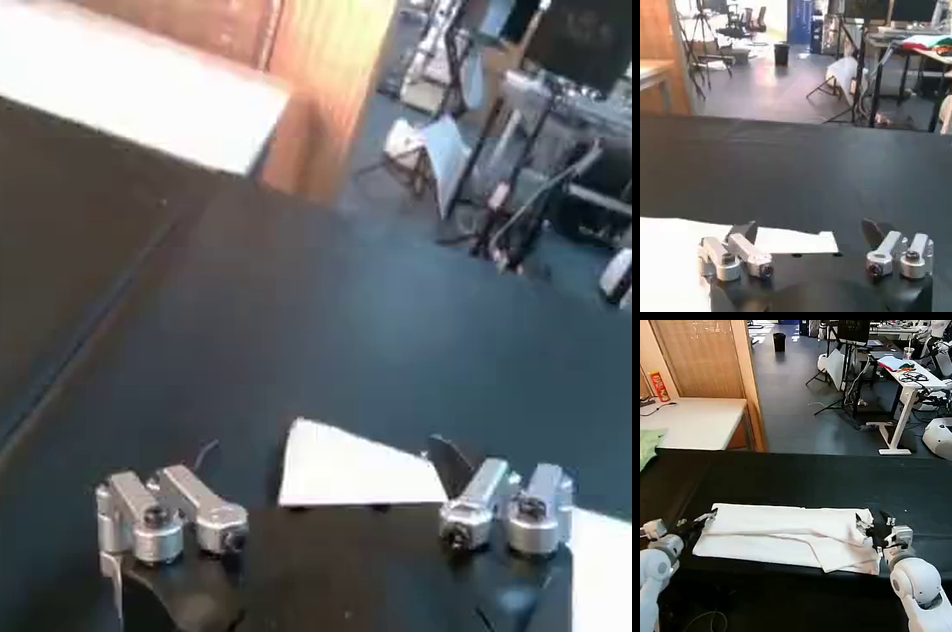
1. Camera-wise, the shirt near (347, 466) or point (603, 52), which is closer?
the shirt near (347, 466)
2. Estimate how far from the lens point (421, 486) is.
about 30 centimetres
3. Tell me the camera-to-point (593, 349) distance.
about 51 centimetres
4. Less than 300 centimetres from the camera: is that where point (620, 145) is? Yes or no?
yes
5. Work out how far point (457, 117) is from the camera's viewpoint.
about 388 centimetres
